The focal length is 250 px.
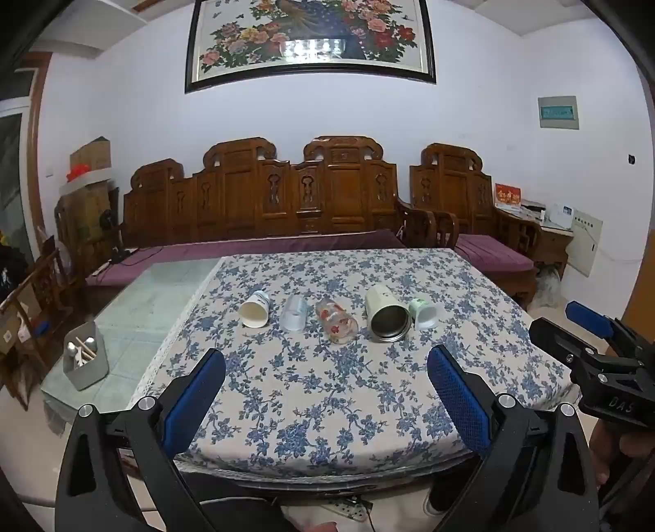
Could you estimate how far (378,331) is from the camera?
1.728 ft

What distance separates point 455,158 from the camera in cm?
150.4

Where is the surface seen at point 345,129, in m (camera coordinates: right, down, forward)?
(0.122, -0.986, 1.457)

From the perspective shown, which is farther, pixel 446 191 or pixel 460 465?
pixel 446 191

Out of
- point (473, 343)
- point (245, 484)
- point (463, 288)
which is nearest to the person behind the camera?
point (245, 484)

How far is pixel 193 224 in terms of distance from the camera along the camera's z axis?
1.569 meters

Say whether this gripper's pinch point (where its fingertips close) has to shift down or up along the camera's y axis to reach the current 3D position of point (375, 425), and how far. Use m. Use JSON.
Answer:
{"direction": "down", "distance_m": 0.194}

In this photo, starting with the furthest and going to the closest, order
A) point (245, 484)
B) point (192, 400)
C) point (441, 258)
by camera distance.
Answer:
point (441, 258) → point (245, 484) → point (192, 400)

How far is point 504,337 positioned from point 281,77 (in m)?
1.846

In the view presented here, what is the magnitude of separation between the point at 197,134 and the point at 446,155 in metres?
1.770

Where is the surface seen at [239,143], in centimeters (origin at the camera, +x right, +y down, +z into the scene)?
(-58.7, -90.3, 144.3)

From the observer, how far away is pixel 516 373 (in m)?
0.385

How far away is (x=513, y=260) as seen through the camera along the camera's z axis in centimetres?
114.4

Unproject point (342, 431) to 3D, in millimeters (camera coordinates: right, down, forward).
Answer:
(22, 232, 331)

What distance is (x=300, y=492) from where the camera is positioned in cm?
31.6

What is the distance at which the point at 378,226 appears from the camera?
1.622 metres

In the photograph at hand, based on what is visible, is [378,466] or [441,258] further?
[441,258]

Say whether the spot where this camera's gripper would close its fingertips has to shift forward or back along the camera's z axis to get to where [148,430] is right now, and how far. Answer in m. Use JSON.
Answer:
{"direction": "back", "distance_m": 0.077}

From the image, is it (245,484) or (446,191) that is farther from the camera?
(446,191)

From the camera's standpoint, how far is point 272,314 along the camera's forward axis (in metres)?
0.617

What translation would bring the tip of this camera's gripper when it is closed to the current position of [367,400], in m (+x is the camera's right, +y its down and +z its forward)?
(0.068, 0.172, 0.254)

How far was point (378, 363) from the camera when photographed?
463 mm

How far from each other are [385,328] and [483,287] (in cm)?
43.7

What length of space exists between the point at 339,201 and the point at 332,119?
57.6 cm

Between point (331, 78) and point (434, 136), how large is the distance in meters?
0.821

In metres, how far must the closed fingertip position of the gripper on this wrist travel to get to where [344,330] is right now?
0.405

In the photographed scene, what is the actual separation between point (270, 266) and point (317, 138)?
1.056 meters
